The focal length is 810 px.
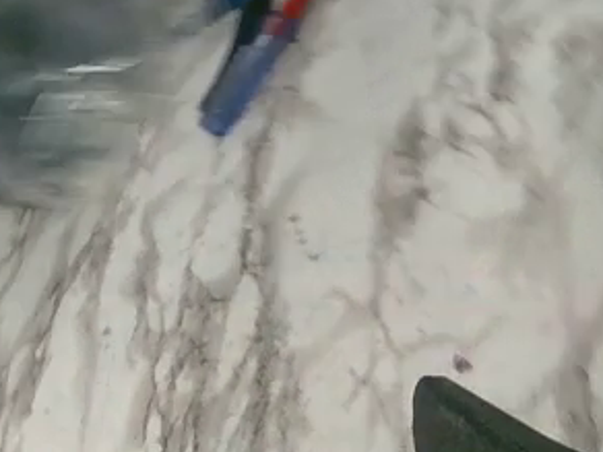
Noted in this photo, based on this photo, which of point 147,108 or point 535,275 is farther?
point 147,108

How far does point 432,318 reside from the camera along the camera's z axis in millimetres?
405

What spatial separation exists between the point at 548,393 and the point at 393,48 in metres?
0.247

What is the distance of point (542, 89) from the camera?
43.5cm

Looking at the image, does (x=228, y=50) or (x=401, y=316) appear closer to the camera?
(x=401, y=316)

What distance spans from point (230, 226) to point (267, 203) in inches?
1.17

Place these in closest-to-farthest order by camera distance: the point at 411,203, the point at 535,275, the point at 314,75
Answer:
the point at 535,275 < the point at 411,203 < the point at 314,75

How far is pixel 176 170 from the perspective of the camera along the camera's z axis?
59.0cm

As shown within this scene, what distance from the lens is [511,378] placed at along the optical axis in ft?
1.203

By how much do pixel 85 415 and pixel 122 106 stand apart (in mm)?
276

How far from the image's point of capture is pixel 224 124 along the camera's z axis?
578 mm

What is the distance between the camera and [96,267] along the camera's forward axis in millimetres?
594

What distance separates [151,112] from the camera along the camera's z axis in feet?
2.126

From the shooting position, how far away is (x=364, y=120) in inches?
19.68

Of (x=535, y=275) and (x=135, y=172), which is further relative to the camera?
(x=135, y=172)

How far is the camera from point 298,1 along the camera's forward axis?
590 mm

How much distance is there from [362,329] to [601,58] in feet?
0.583

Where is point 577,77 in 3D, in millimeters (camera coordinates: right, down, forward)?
(135, -73, 426)

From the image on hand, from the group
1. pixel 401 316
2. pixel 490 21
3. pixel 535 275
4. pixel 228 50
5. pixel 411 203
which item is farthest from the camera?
pixel 228 50

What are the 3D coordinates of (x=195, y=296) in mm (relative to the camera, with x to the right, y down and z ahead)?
(-69, 45, 514)

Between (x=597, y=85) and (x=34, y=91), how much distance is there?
1.387 feet

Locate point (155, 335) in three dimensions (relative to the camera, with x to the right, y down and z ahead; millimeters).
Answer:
(-95, 71, 518)

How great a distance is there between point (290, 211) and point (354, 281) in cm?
7.6
